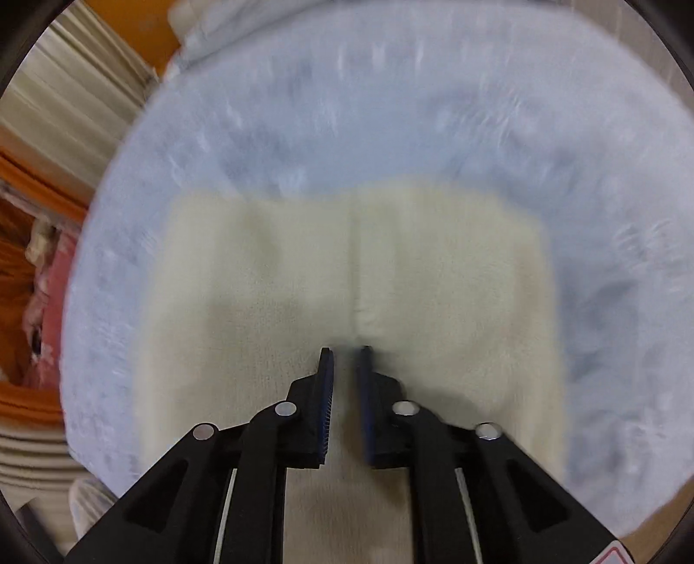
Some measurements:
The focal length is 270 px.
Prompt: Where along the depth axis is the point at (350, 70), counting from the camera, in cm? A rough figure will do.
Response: 30 cm

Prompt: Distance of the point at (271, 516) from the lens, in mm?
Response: 40 mm

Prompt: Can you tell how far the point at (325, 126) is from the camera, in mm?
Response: 260 mm

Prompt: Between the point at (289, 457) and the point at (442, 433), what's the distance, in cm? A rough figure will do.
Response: 4 cm

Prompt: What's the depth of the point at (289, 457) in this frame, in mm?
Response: 64 mm

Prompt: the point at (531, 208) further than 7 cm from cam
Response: yes

